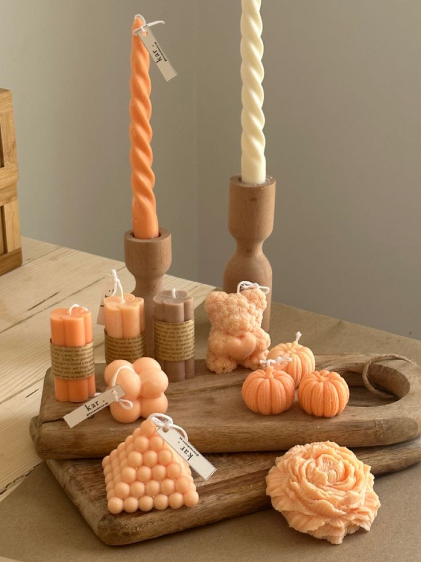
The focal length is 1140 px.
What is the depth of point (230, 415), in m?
1.010
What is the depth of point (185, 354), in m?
1.059
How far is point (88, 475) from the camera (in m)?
0.972
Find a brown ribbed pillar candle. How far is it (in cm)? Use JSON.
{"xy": [174, 333], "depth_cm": 105.0}
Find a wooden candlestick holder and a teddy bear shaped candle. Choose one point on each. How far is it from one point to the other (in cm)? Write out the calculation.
Wooden candlestick holder: pixel (250, 235), depth: about 117.9 cm
Teddy bear shaped candle: pixel (237, 328), depth: about 107.7 cm
Difference across the image: about 9.3 cm
Depth difference = 117.9 - 107.7 = 10.2 cm
Straight-line distance = sqrt(difference across the image^2 + depth difference^2) = sqrt(9.3^2 + 10.2^2) = 13.8 cm
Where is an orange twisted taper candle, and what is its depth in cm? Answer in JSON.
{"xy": [142, 142], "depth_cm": 108.0}
